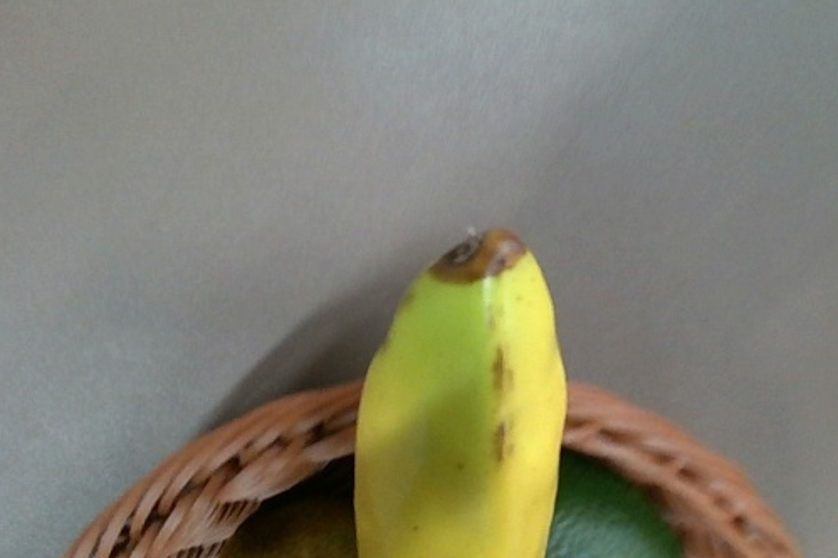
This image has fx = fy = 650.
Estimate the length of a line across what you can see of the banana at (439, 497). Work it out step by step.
Real size ≈ 3.9 cm
Opposite edges: (356, 497), (555, 497)
Size in the image = 555 - 356 = 199 px
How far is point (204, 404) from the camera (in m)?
0.22
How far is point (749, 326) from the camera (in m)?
0.25
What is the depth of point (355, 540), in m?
0.19
